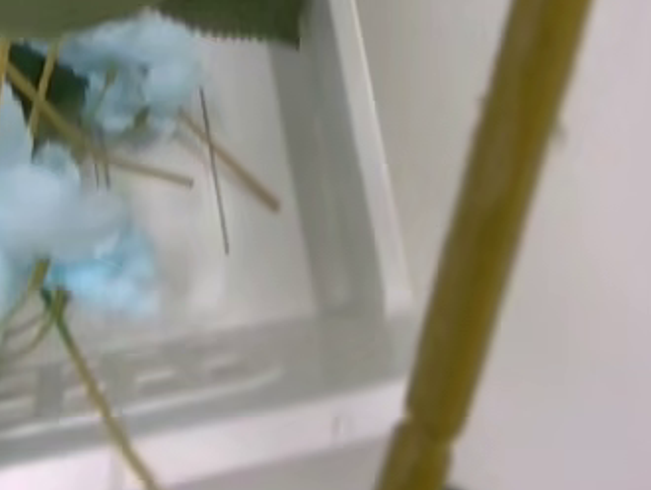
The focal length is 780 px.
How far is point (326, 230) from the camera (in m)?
0.353
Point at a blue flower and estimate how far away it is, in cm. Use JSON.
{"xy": [148, 70], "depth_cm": 28.9}
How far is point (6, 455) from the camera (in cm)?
21.8
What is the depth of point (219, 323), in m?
0.335
